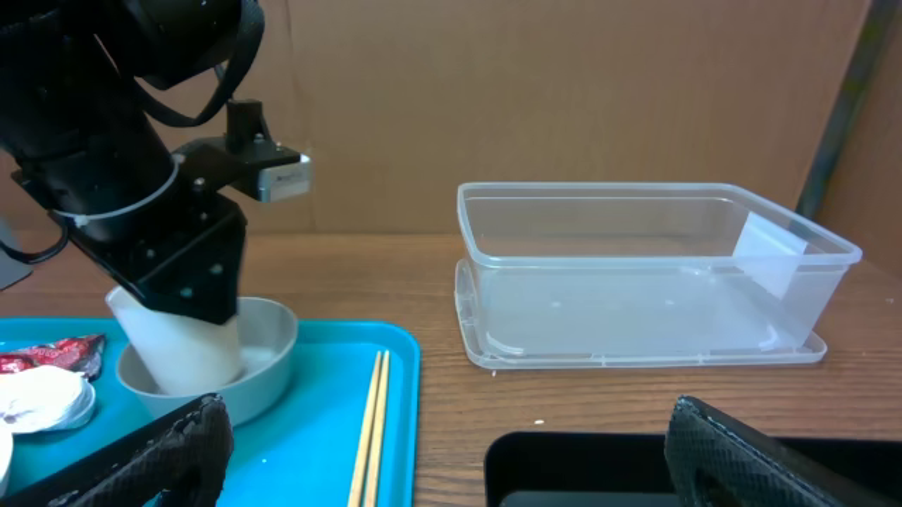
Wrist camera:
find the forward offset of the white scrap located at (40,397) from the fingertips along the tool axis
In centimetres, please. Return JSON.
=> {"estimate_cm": 16.1}
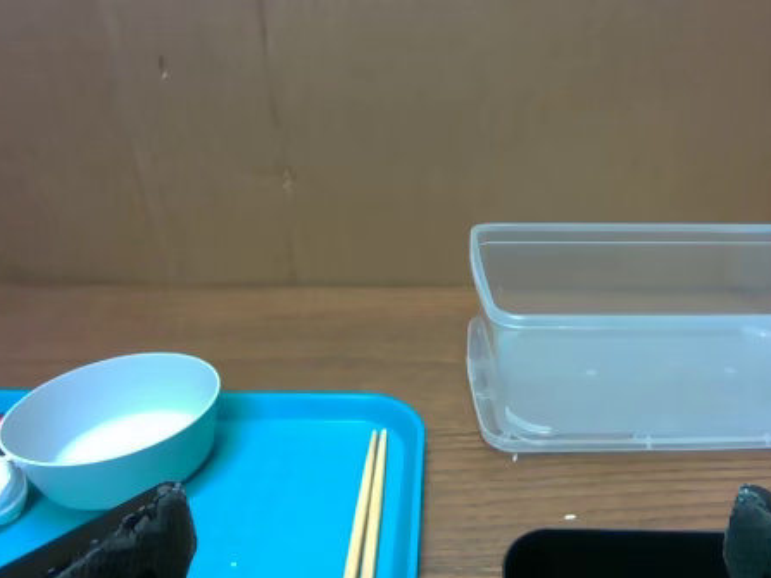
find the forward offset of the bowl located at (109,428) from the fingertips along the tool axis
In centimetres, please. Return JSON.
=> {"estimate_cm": 24.5}
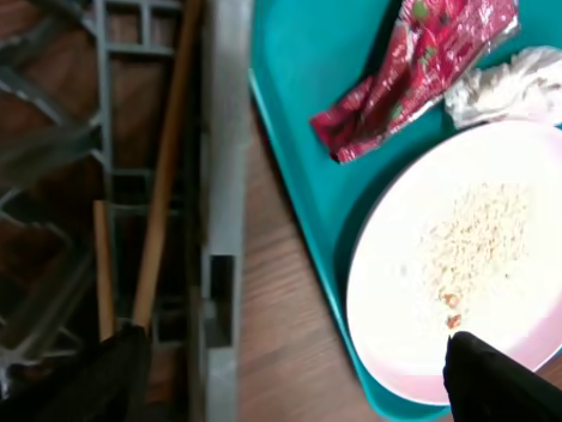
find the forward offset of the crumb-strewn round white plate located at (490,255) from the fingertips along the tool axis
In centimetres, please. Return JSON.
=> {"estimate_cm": 13.9}
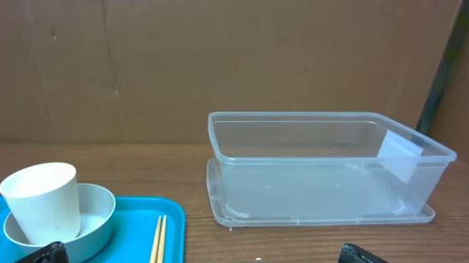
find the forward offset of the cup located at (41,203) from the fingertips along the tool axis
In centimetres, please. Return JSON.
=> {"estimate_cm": 16.9}
